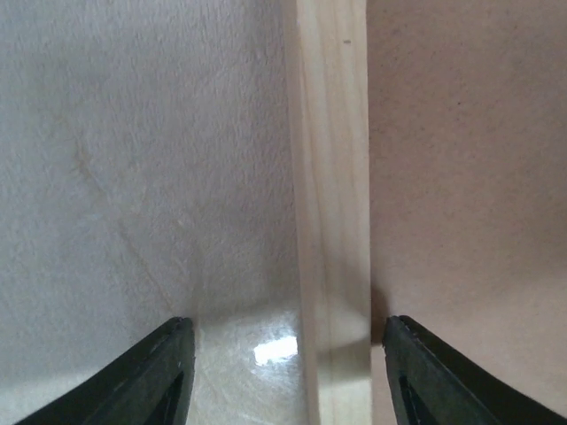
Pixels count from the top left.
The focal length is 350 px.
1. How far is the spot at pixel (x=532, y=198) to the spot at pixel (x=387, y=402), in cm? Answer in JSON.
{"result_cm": 8}
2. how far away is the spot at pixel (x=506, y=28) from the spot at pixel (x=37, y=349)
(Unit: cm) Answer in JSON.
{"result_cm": 15}
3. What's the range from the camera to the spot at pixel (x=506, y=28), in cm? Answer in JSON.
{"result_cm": 9}
